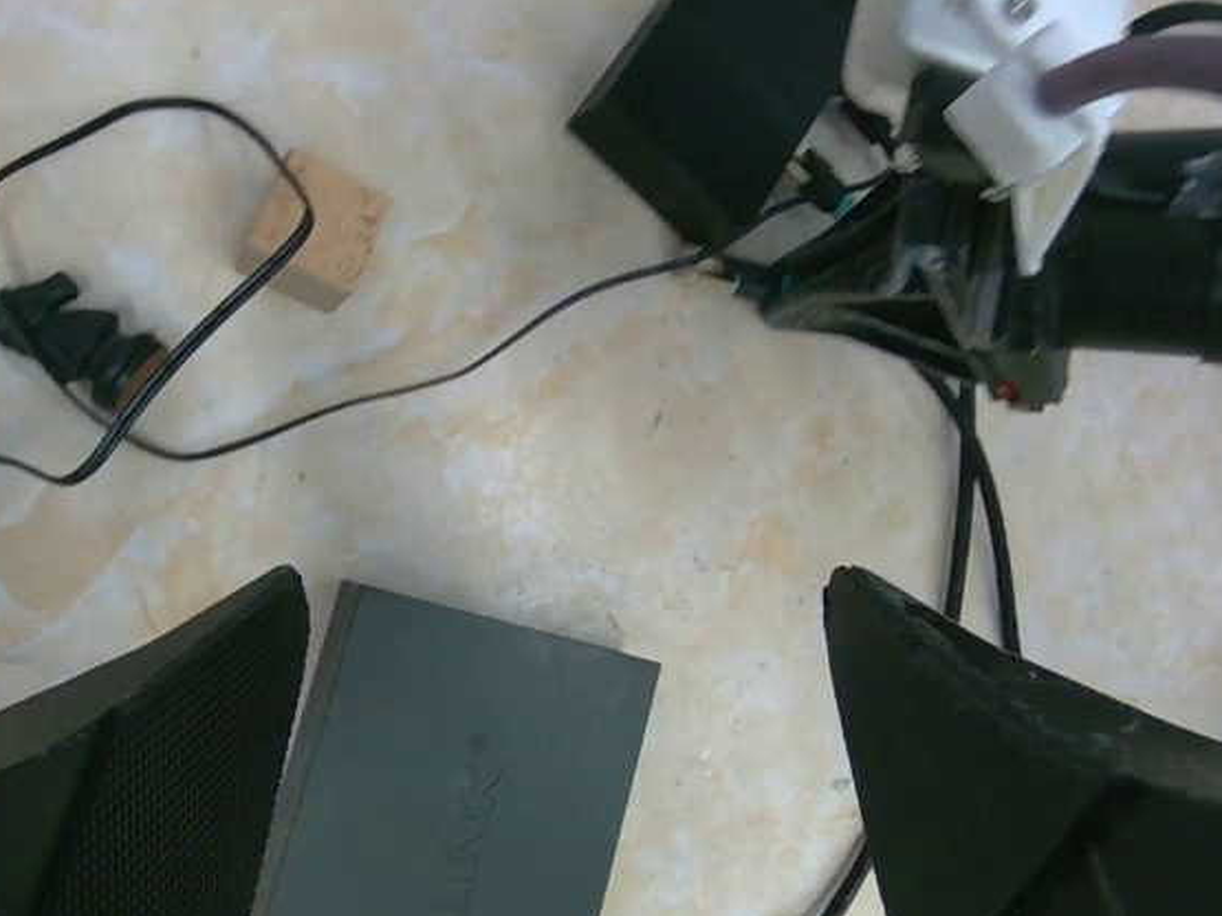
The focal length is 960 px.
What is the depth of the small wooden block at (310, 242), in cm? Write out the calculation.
Physical size ≈ 3.7 cm
Edge pixels: (287, 294), (344, 172)
Apparent size = √((344 − 287)² + (294 − 172)²) = 135 px
Distance from the camera = focal length × physical size / apparent size = 960 × 3.7 / 135 = 26.3 cm
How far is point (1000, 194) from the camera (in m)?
0.21
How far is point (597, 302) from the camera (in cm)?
32.3
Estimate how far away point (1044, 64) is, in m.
0.17
